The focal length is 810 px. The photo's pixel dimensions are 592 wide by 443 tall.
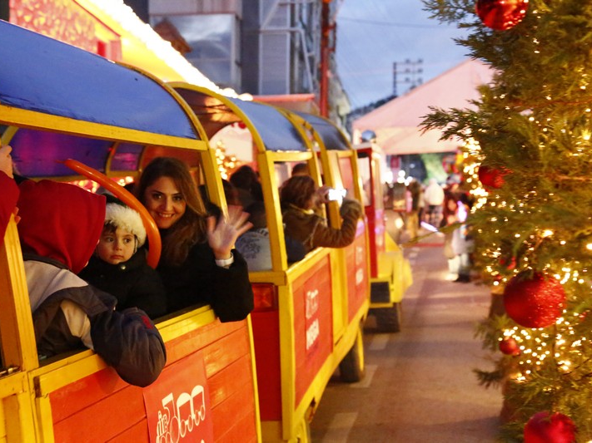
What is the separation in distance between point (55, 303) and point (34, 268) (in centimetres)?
13

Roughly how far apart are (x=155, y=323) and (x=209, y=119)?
3653 millimetres

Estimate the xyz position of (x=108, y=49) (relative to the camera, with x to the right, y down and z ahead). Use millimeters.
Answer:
(-2289, -2106, 9877)

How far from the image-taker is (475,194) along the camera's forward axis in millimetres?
7027

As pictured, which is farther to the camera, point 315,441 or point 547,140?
point 315,441

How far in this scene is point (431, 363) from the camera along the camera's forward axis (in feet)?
26.5

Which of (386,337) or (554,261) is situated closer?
(554,261)

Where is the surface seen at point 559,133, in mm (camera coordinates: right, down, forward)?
(797, -267, 2465)

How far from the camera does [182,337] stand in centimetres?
321

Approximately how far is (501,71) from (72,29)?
6.53 m

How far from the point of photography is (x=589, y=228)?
6.82 ft

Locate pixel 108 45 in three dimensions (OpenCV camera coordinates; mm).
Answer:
(-2289, -2157, 9877)

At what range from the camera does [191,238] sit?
3826mm

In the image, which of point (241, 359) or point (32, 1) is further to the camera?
point (32, 1)

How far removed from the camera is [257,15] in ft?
110

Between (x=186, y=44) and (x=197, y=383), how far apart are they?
2116cm

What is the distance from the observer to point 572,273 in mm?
2643

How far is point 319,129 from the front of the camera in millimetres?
7333

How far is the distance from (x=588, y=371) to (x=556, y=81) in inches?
40.3

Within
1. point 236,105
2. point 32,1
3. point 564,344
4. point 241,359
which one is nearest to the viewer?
point 564,344

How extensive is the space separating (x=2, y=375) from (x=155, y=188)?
1910 millimetres

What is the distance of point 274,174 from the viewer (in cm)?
476

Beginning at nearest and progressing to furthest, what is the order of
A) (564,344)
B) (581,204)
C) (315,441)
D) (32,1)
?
(581,204), (564,344), (315,441), (32,1)
